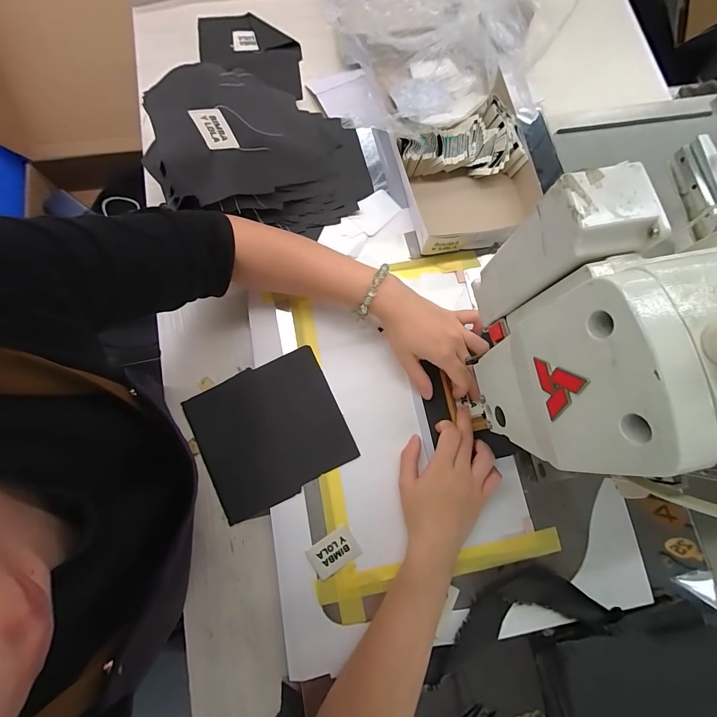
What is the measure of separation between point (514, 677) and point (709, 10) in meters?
1.403

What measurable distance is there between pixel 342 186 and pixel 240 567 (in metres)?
0.477

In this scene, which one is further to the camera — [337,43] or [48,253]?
[337,43]

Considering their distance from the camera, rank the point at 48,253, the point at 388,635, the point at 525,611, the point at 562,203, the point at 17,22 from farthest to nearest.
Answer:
1. the point at 17,22
2. the point at 525,611
3. the point at 388,635
4. the point at 48,253
5. the point at 562,203

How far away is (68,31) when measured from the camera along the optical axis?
0.584 m

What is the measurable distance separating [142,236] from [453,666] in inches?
19.27

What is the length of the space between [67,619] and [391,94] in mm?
646

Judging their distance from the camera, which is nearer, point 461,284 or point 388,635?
point 388,635

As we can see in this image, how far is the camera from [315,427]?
386 millimetres

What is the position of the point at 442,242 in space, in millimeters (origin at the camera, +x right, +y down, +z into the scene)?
(101, -140, 400)

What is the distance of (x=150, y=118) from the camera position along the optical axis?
0.364m

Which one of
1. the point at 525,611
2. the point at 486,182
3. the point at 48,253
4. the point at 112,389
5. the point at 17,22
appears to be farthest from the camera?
the point at 17,22

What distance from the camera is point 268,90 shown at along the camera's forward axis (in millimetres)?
466

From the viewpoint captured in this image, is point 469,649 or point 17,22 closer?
point 469,649

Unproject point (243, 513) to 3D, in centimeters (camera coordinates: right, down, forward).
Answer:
(-12.6, 17.0, 36.5)

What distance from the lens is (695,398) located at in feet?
0.442

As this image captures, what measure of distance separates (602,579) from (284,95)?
0.726 meters

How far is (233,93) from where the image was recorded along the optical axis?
1.339ft

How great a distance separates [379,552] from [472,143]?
1.702ft

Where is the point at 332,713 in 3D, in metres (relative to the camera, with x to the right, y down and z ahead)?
(-0.023, 0.315, 0.295)

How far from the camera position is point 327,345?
0.397m

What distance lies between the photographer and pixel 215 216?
0.342 metres

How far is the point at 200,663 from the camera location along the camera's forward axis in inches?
13.79
